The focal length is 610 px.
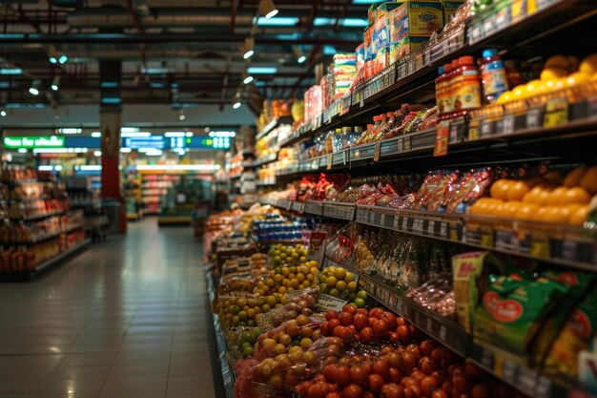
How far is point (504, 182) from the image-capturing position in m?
2.15

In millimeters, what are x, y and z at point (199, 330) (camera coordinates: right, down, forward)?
(-996, 1328, 6109)

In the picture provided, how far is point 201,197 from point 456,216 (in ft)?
74.3

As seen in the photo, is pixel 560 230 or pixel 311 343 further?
pixel 311 343

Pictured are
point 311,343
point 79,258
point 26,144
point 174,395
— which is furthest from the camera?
point 26,144

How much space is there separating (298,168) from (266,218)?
6.89ft

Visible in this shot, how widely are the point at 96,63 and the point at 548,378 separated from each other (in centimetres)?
1994

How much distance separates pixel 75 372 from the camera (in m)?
4.71

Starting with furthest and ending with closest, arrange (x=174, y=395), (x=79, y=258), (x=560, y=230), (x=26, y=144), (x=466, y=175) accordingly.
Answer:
(x=26, y=144), (x=79, y=258), (x=174, y=395), (x=466, y=175), (x=560, y=230)

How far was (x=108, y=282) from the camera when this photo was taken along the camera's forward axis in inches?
361

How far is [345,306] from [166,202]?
71.6 feet

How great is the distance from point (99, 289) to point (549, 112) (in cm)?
792

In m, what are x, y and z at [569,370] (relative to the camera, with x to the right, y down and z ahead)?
(0.69, 0.44, 1.54)

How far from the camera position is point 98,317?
22.1ft

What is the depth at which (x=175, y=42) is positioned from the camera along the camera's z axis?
1138 cm

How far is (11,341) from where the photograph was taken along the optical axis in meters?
5.70

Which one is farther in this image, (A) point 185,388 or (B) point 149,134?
(B) point 149,134

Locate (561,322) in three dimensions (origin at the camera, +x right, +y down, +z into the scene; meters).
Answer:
(0.71, 0.33, 1.63)

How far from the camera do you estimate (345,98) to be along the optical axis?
4.11 meters

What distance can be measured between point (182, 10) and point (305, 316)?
945 cm

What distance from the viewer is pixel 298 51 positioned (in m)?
11.3

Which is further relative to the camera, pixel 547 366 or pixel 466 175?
pixel 466 175

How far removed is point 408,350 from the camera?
2.64 m
